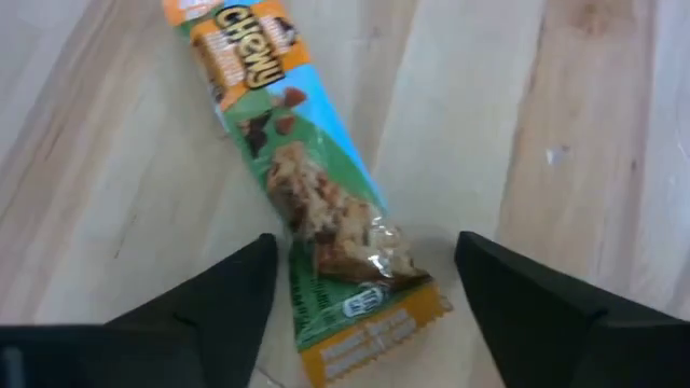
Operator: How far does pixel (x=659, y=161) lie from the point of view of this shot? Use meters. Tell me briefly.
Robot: The depth of pixel (x=659, y=161) is 0.11 m.
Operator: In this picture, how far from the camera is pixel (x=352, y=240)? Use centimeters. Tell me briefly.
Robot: The estimated depth of pixel (x=352, y=240) from the camera is 9 cm.
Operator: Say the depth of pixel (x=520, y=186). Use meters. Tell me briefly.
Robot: Measured from the camera, pixel (x=520, y=186) is 0.11 m away.
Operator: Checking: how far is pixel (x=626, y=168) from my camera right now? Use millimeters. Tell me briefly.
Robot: The distance between the lens and pixel (x=626, y=168) is 113 mm.
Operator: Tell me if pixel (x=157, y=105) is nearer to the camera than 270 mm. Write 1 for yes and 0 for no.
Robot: 1
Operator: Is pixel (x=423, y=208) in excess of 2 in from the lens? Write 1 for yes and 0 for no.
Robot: 1
